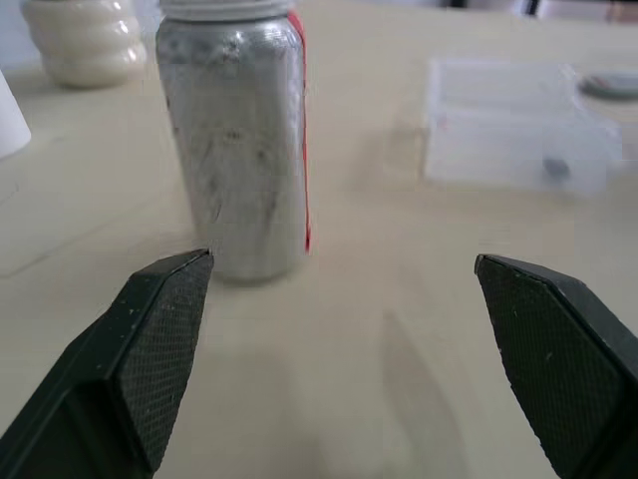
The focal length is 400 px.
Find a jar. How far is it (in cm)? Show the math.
Location: (240, 139)
Endpoints: (176, 141), (306, 138)
Size in pixels = sqrt((306 - 176)^2 + (141 - 138)^2) = 130 px
Physical size: about 5.1 cm
Depth = focal length * physical size / size in pixels = 400 * 5.1 / 130 = 15.7 cm
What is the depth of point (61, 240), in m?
0.21
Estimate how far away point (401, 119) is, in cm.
32.4
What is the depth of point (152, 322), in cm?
6.7
